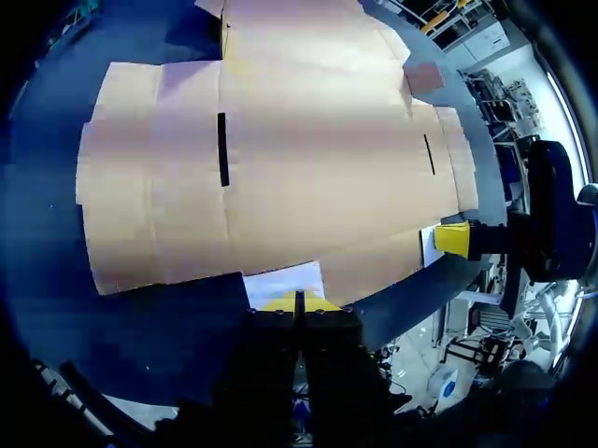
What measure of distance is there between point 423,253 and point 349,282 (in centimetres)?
8.0

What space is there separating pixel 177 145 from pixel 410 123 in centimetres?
20.2

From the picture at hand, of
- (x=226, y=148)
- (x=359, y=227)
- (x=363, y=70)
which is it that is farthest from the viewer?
(x=363, y=70)

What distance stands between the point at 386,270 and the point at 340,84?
0.152 m

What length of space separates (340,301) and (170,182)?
122 millimetres

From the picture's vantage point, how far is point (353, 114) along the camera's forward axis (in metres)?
0.134

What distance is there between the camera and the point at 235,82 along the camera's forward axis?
0.344ft

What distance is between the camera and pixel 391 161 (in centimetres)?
14.2

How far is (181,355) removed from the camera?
0.080 m

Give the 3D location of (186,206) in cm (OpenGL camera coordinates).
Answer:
(-5.9, 0.7, -9.1)

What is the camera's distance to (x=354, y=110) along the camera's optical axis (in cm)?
13.5

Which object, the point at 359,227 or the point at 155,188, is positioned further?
the point at 359,227

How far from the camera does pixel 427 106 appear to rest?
18.2cm

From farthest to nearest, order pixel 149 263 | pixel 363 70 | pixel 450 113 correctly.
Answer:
pixel 450 113, pixel 363 70, pixel 149 263

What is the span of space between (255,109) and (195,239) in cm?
8.5

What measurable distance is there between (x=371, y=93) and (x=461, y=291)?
0.832ft

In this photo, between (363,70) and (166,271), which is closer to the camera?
(166,271)

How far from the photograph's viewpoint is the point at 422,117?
17.3 cm

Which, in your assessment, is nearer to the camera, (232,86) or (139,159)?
(139,159)

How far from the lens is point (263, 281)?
0.101 meters

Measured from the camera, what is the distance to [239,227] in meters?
0.100

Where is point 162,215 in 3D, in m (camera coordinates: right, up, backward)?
(-0.073, 0.002, -0.085)

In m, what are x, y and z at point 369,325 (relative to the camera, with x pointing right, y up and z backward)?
(0.051, -0.078, -0.125)
